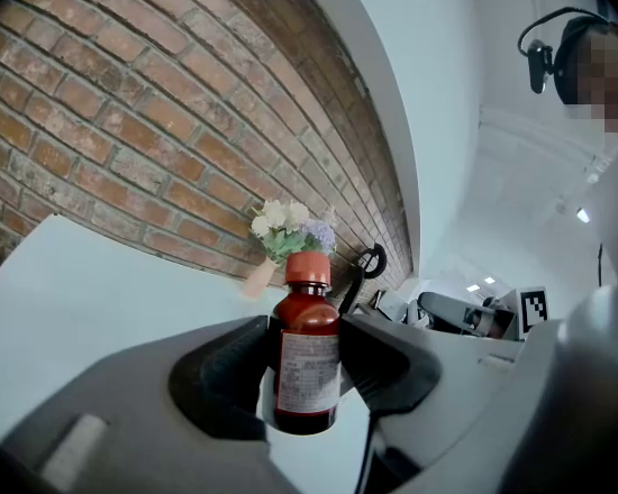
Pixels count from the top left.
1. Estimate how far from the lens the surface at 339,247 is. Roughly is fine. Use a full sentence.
The camera sees the surface at 339,247 at a depth of 75 cm.
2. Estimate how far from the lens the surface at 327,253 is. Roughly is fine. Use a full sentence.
The camera sees the surface at 327,253 at a depth of 47 cm.
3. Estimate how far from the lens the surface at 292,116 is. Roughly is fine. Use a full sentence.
The camera sees the surface at 292,116 at a depth of 33 cm.
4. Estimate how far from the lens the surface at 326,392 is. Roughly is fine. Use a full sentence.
The camera sees the surface at 326,392 at a depth of 8 cm.
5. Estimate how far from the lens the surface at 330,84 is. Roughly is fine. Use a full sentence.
The camera sees the surface at 330,84 at a depth of 33 cm.
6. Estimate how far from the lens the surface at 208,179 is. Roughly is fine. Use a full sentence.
The camera sees the surface at 208,179 at a depth of 31 cm.
